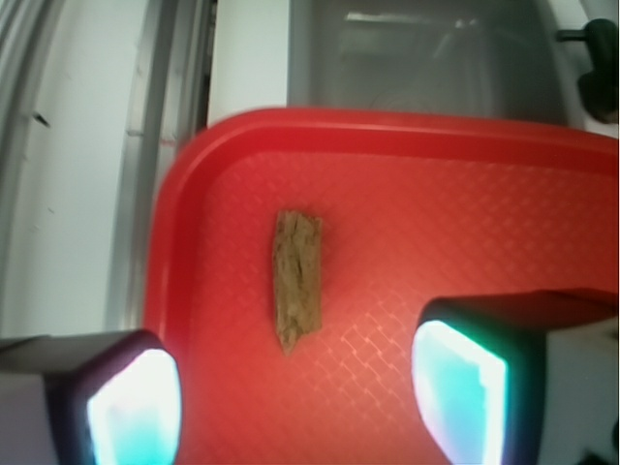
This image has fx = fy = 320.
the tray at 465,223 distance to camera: 15.3 centimetres
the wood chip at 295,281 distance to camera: 13.9 centimetres
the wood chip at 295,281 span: 5.9 centimetres
